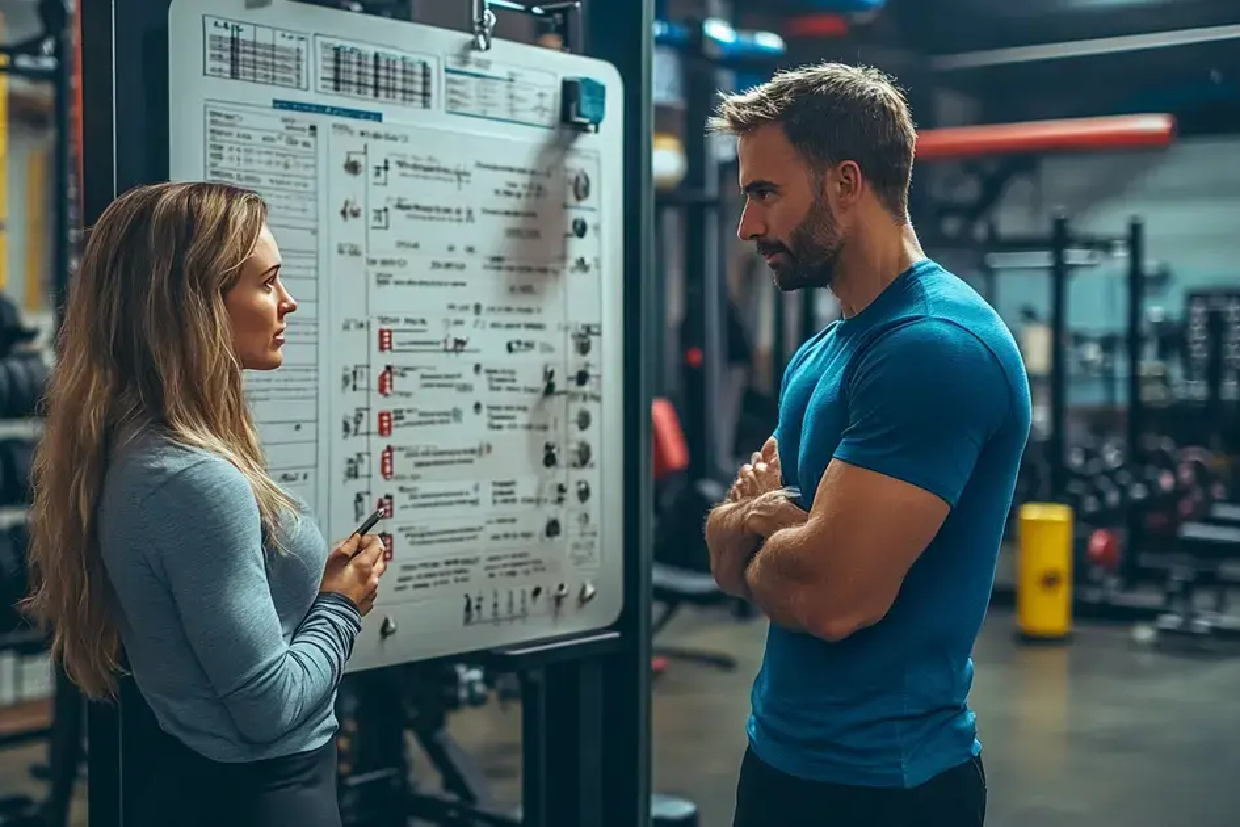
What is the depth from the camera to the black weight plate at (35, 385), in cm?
402.0
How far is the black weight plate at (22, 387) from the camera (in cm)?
393.4
